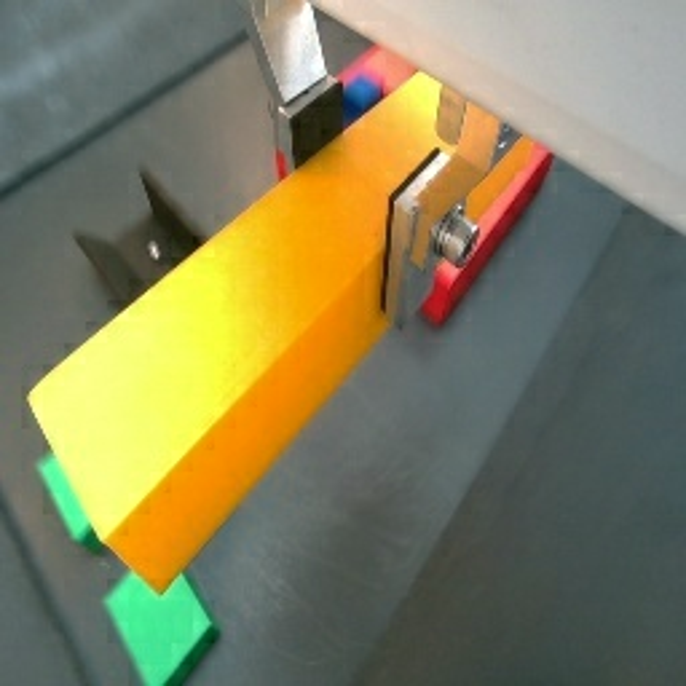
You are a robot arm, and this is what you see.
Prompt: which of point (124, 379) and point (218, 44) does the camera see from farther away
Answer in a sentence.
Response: The more distant is point (218, 44).

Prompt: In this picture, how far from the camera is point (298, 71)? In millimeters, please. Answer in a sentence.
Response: The camera is 144 millimetres from point (298, 71).

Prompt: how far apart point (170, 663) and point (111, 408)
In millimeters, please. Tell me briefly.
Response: Straight line: 221 millimetres.

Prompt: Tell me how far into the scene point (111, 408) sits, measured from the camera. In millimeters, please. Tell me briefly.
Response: Roughly 104 millimetres from the viewpoint.

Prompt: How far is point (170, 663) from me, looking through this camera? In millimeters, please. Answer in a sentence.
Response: I'd say 265 millimetres.

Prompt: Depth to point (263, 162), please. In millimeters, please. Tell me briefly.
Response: Approximately 514 millimetres.

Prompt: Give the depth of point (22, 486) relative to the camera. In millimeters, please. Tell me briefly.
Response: 343 millimetres from the camera.

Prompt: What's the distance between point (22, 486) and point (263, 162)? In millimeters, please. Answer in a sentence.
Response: It comes to 352 millimetres.

